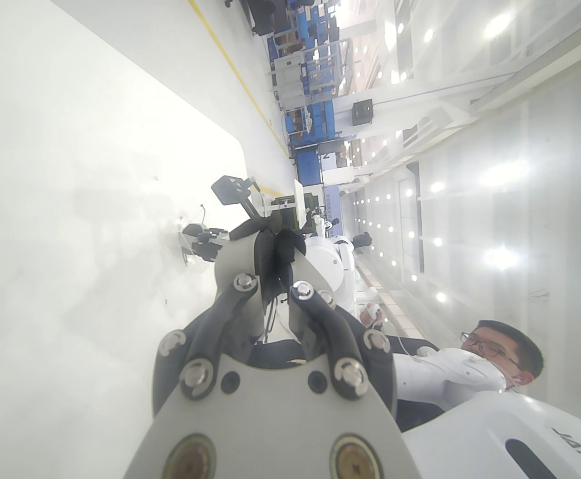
**Question:** Report the point-to-point distance between pixel (x=437, y=243) and pixel (x=408, y=95). Answer in metres. Format: JSON
**Answer:** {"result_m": 3.30}

**Question:** Say the depth of pixel (x=397, y=193). Answer in metres. Format: JSON
**Answer:** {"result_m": 6.08}

**Question:** quick q: pixel (x=280, y=51) farther from cam than pixel (x=114, y=102)? Format: JSON
**Answer:** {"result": true}

**Question:** closer to camera: pixel (x=490, y=376) or pixel (x=437, y=243)? Format: JSON
**Answer:** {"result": "pixel (x=490, y=376)"}

**Question:** Is the gap between the camera and pixel (x=94, y=248) smaller than 0.5 m? Format: JSON
**Answer:** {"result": true}

